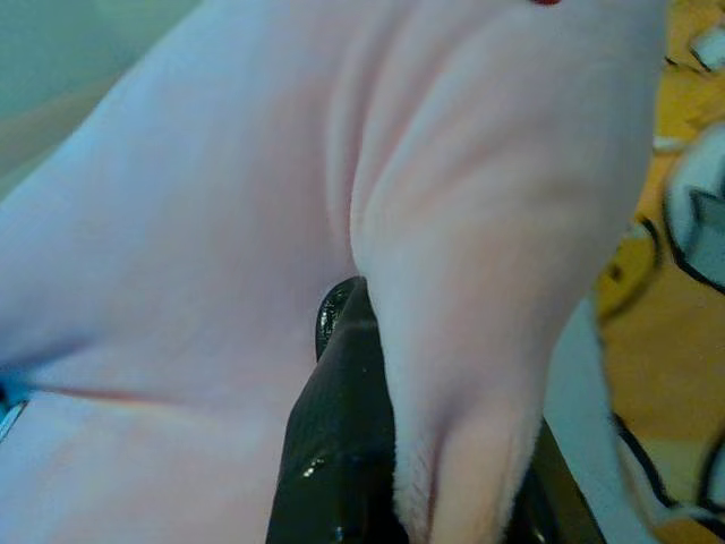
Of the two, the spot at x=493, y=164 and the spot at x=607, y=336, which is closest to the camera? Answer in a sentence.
The nearer one is the spot at x=493, y=164.
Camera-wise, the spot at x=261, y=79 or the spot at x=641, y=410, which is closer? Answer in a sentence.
The spot at x=261, y=79 is closer to the camera.
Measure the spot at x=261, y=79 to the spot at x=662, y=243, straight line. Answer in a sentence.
The distance is about 315 mm.
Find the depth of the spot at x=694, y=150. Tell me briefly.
364 mm from the camera.
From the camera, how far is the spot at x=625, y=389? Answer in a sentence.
I'd say 263 mm.
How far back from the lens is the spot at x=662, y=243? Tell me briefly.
Approximately 316 mm.
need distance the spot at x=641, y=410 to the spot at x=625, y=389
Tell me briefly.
15 mm or so.
